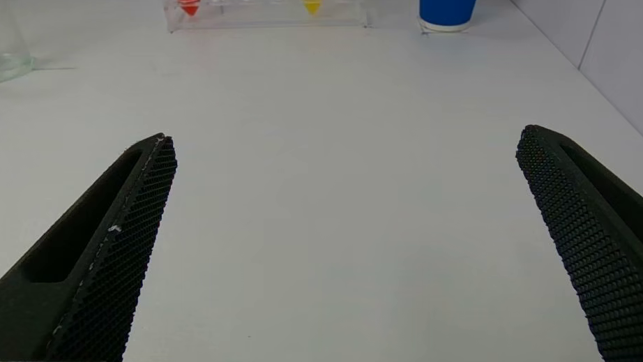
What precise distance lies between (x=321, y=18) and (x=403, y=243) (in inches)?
13.46

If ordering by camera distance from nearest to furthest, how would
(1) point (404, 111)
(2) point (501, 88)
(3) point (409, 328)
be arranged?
(3) point (409, 328)
(1) point (404, 111)
(2) point (501, 88)

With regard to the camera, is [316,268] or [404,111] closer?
[316,268]

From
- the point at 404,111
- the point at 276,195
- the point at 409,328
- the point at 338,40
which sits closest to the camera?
the point at 409,328

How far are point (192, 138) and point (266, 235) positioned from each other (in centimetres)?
12.7

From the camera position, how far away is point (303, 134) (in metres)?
0.372

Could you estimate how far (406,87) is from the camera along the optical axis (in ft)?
1.398

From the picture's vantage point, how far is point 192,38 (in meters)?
0.514

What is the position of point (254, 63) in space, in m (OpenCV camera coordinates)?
(-0.069, -0.122, 0.467)

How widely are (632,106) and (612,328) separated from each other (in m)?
0.362

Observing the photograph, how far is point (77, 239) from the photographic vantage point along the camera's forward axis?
0.088m

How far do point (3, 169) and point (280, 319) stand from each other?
0.846 feet

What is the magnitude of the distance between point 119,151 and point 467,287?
0.275 metres

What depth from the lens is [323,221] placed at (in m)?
0.299

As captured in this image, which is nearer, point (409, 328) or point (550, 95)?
point (409, 328)

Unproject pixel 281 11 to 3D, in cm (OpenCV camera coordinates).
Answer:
(-4.9, -20.6, 54.2)

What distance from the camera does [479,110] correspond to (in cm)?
39.6

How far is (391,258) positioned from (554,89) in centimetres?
26.1

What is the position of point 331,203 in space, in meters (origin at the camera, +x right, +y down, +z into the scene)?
(0.007, 0.015, 0.313)

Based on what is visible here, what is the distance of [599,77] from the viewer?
1.361ft

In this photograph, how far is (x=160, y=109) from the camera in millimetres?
405

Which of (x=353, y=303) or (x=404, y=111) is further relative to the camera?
(x=404, y=111)

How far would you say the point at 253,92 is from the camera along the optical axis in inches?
16.67
